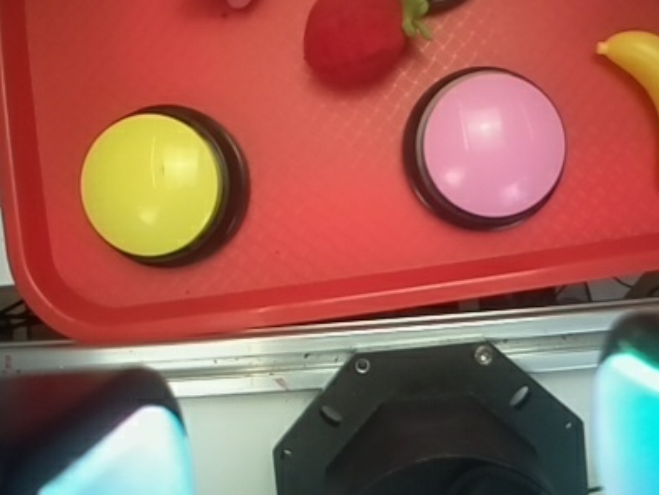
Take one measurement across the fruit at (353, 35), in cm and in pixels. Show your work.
True size ≈ 6.6 cm
Opposite edges: (304, 52), (425, 11)
Apparent size = √((425 − 304)² + (52 − 11)²) = 128 px
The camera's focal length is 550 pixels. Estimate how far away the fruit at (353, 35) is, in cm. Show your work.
Distance from the camera = focal length × true size / apparent size = 550 × 6.6 / 128 = 28.4 cm
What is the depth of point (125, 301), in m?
0.298
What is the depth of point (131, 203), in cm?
26.6
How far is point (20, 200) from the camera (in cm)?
29.0
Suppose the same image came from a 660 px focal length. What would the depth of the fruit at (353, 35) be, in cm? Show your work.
Distance from the camera = focal length × true size / apparent size = 660 × 6.6 / 128 = 34.0 cm
